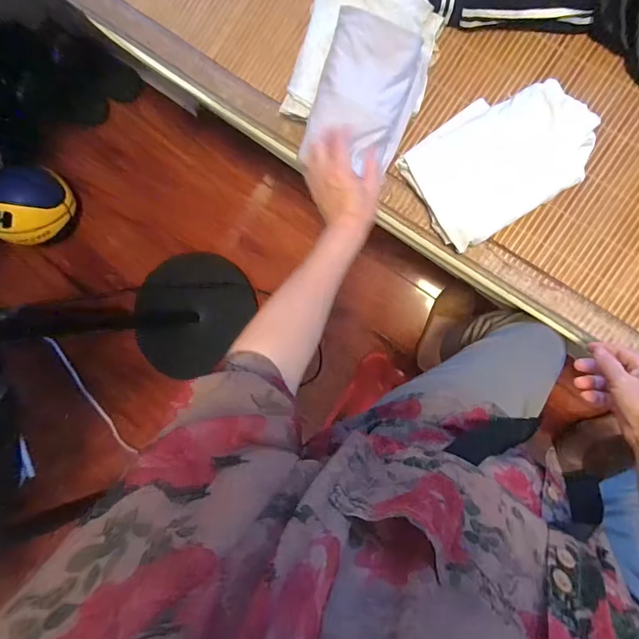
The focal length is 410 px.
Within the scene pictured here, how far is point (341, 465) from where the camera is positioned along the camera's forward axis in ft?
0.873

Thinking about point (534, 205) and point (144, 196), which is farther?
point (144, 196)

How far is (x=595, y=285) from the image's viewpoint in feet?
1.745

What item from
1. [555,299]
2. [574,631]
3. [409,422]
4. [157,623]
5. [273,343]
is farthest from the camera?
[555,299]

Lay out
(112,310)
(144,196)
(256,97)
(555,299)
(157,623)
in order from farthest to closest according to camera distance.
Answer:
1. (144,196)
2. (112,310)
3. (256,97)
4. (555,299)
5. (157,623)

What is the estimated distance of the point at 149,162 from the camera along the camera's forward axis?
122.9cm

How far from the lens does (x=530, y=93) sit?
0.488 metres

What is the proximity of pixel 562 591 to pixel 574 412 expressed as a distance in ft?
2.741

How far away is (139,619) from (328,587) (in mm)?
78

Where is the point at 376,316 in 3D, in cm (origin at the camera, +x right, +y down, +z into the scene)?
(16.3, -1.4, 112.4)

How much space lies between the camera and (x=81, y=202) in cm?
127.7

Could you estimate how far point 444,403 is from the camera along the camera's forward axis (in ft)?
1.687

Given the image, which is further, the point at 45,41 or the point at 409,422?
the point at 45,41

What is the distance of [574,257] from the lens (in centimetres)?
53.5

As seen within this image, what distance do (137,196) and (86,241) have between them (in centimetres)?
20.5

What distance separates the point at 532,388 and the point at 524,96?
393 mm

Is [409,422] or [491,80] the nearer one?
[409,422]

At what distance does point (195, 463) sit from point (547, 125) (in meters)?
0.557

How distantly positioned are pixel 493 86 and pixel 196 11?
19.43 inches

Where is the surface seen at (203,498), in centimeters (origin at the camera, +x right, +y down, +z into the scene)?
(-5.4, 8.5, 21.9)

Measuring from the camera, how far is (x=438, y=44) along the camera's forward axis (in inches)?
21.72

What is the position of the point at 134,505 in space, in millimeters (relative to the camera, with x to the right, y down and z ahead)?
(-82, 83, 209)

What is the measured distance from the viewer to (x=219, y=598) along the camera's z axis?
0.181m
